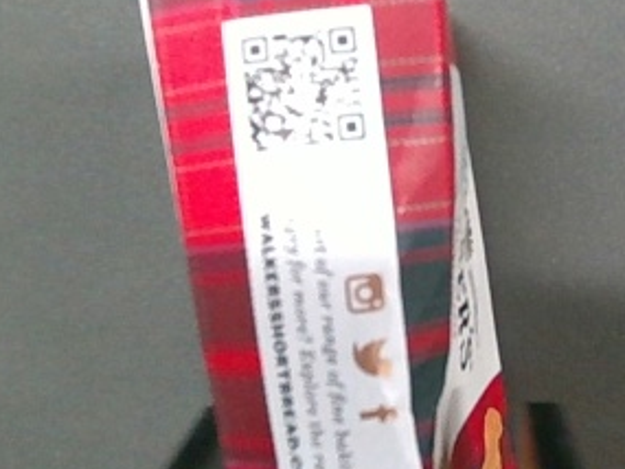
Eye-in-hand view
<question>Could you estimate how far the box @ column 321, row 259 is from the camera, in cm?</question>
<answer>It's roughly 11.1 centimetres from the lens.</answer>
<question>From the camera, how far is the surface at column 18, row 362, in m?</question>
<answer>It's 0.230 metres away.</answer>
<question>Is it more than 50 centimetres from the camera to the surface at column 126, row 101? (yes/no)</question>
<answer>no</answer>
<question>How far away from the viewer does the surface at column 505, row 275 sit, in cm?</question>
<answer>The camera is 20.4 centimetres from the surface at column 505, row 275.</answer>
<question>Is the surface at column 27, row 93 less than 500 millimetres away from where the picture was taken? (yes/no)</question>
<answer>yes</answer>
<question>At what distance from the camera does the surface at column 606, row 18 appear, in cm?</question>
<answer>The surface at column 606, row 18 sits about 19.1 centimetres away.</answer>
